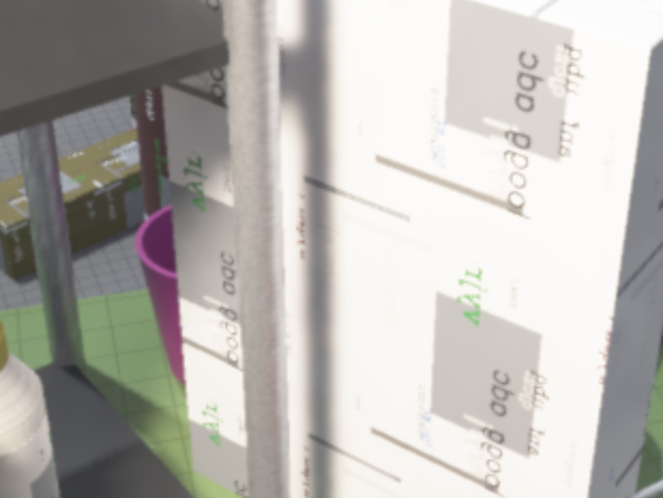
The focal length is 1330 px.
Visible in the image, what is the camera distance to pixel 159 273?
0.637 m

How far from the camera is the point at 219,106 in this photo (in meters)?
0.505

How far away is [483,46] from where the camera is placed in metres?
0.417

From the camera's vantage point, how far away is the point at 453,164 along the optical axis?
1.471 feet

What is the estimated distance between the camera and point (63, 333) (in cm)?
67.7

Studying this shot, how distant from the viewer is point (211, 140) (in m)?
0.517
